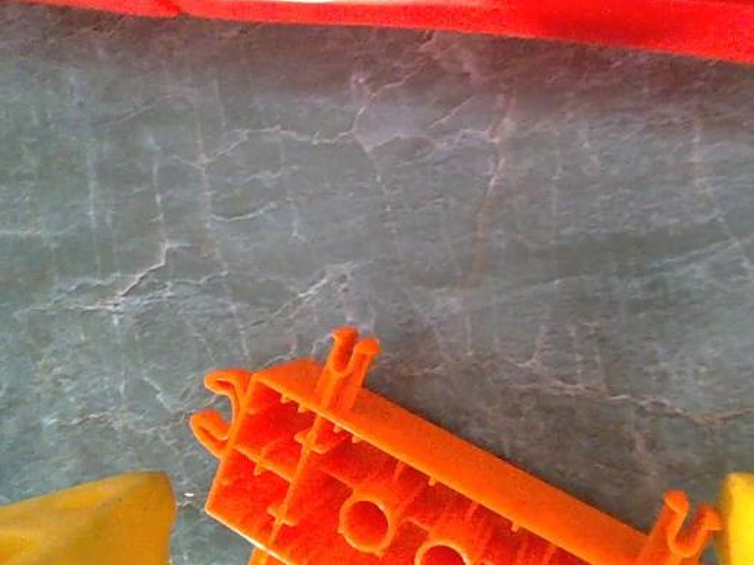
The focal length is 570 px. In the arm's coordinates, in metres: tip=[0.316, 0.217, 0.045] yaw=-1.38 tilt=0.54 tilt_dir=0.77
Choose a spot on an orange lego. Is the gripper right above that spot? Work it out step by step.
Orange lego: pixel (468, 516)
Going straight down, the gripper lands at: (457, 485)
Offset right in the image ≈ 0.001 m
Offset up in the image ≈ -0.006 m
Image right, in the arm's axes = (cos(yaw), sin(yaw)) = (cos(-1.38), sin(-1.38)) = (0.190, -0.982)
Image up, in the arm's axes = (-sin(yaw), cos(yaw)) = (0.982, 0.190)
Move = offset right × image right + offset up × image up = 0.001 × (0.190, -0.982) + (-0.006) × (0.982, 0.190) = (-0.006, -0.002) m
Goal = tip + move = (0.316, 0.217) + (-0.006, -0.002) = (0.310, 0.215) m
Distance to move = √((-0.006)² + (-0.002)²) = 0.006 m
Lined up (within 0.02 m)? 0.006 < 0.02, so yes
